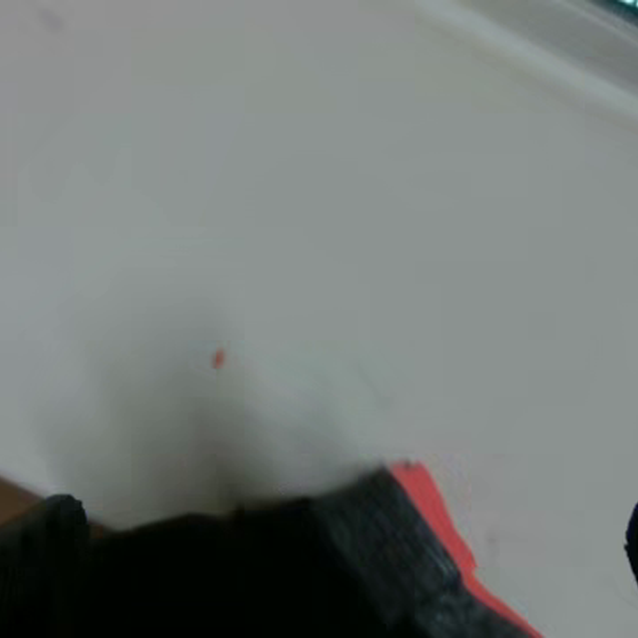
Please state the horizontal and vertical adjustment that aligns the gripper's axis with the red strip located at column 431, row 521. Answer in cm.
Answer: right 3.9 cm and down 16.6 cm
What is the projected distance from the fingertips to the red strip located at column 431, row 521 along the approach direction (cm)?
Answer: 16.4 cm
